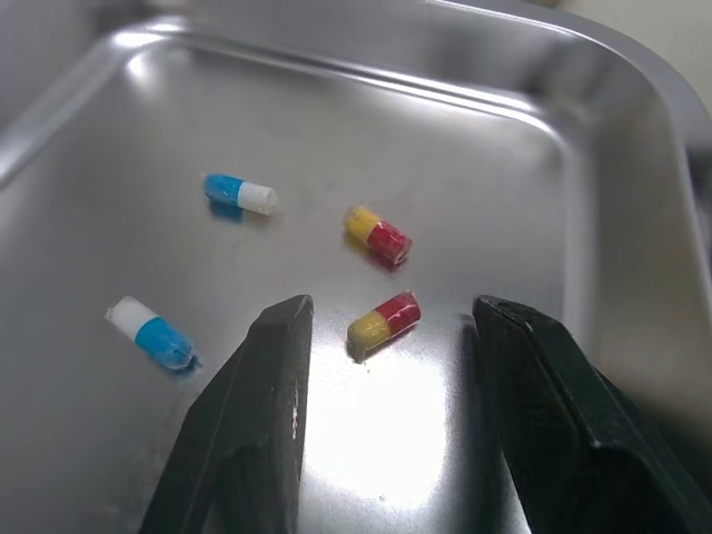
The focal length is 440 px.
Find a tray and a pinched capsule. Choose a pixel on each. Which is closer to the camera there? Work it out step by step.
Tray: pixel (510, 161), depth ≈ 14.1 cm
Pinched capsule: pixel (367, 227), depth ≈ 11.5 cm
Comparison: 11.5 < 14.1
Closer to the camera: pinched capsule
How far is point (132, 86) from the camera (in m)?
0.15
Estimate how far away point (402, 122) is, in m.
0.15
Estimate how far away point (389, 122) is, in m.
0.15
